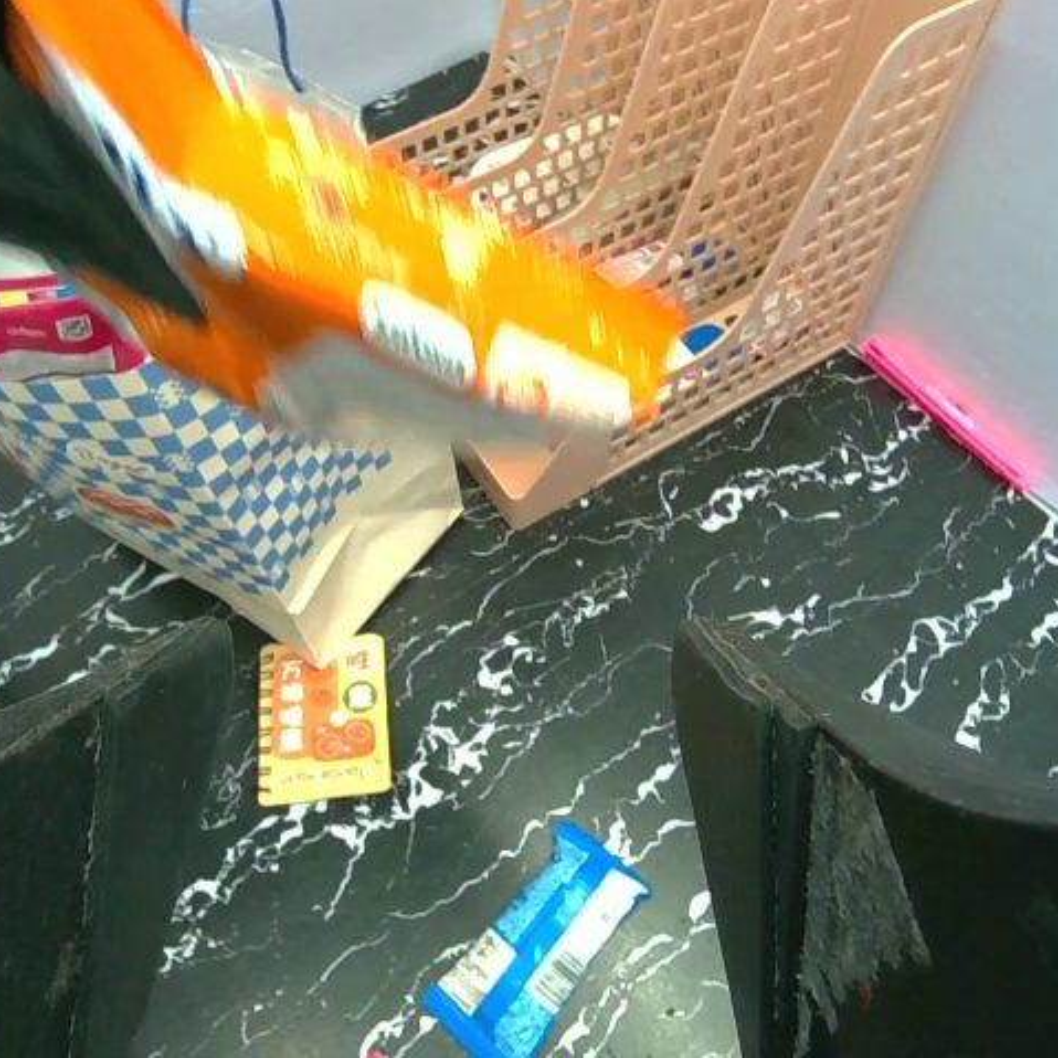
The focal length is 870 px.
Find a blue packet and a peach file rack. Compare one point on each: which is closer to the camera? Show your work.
Blue packet: pixel (502, 997), depth ~ 45.5 cm
Peach file rack: pixel (732, 151), depth ~ 55.4 cm
Comparison: 45.5 < 55.4
Closer to the camera: blue packet
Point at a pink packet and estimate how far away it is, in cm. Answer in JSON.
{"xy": [9, 328], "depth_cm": 40.0}
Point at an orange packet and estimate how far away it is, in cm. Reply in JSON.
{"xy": [319, 252], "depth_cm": 14.3}
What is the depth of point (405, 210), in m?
0.152
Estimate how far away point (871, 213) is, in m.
0.551
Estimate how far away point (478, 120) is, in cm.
73.4
